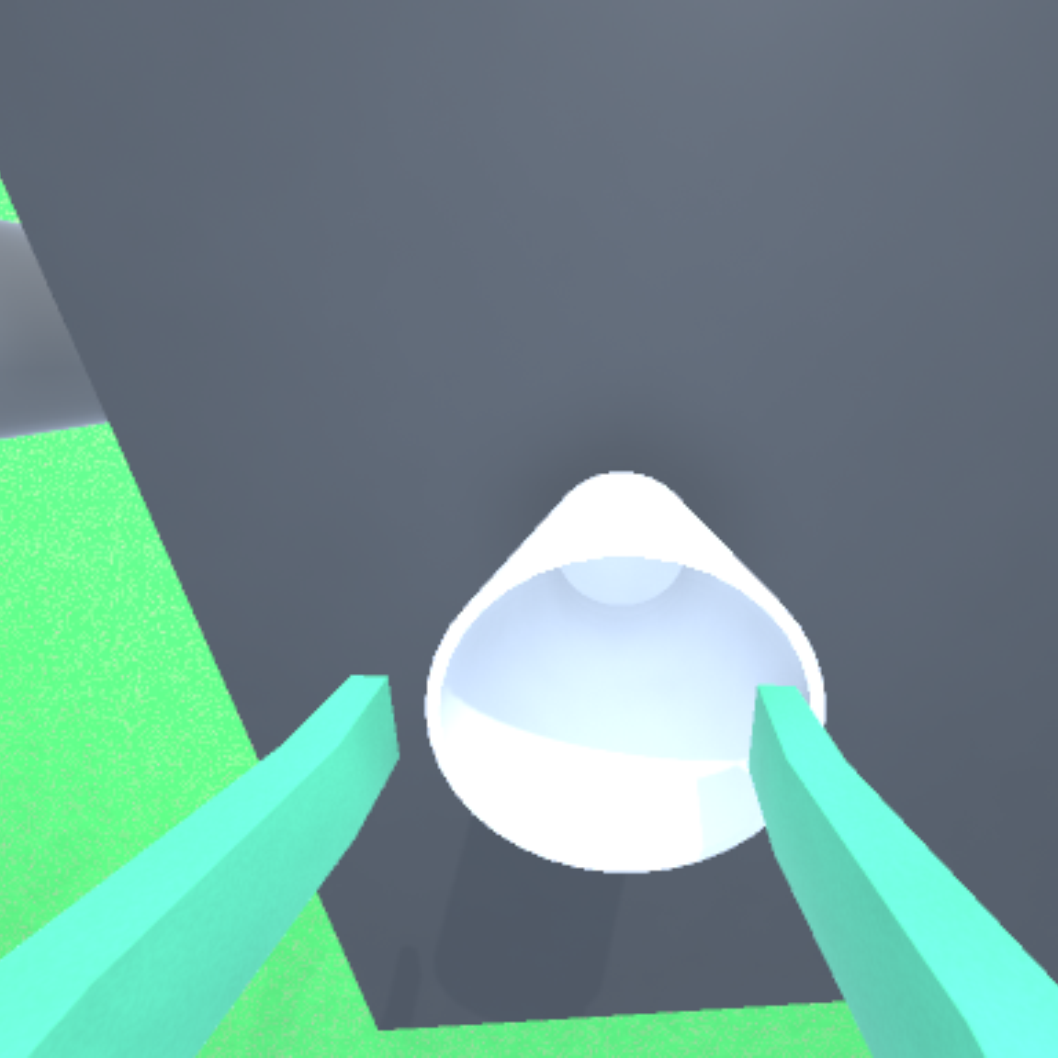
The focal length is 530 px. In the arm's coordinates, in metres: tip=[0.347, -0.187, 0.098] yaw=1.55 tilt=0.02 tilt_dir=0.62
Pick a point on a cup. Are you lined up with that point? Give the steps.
Cup: at (615, 684)
Where the gripper would land: (592, 546)
Gap right in the image: about 0.010 m
Gap up in the image: about -0.032 m
Image right, in the arm's axes = (cos(yaw), sin(yaw)) = (cos(1.55), sin(1.55)) = (0.021, 1.000)
Image up, in the arm's axes = (-sin(yaw), cos(yaw)) = (-1.000, 0.021)
Move = gap right * image right + gap up * image up = 0.010 * (0.021, 1.000) + (-0.032) * (-1.000, 0.021) = (0.032, 0.009) m
Target = tip + move = (0.347, -0.187) + (0.032, 0.009) = (0.379, -0.178) m
Distance to move = sqrt(0.032^2 + 0.009^2) = 0.033 m
Lined up (within 0.02 m)? 0.033 >= 0.02, so no
